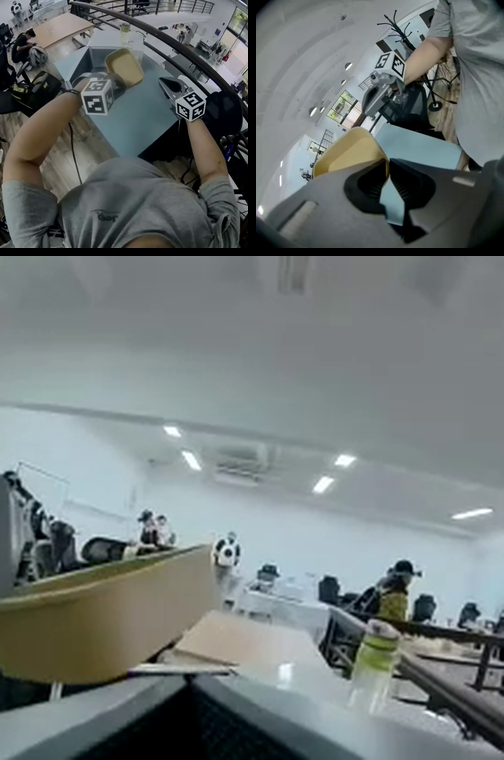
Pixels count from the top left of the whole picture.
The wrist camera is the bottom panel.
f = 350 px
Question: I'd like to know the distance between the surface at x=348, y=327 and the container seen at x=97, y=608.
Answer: about 305.5cm

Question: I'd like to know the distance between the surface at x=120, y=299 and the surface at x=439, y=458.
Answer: about 298.3cm

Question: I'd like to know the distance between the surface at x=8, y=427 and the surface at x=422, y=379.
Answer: about 408.3cm

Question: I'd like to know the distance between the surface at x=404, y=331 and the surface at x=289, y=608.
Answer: about 306.0cm

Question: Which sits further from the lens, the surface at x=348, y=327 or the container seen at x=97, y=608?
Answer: the surface at x=348, y=327

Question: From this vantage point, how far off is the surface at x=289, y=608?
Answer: about 409.6cm

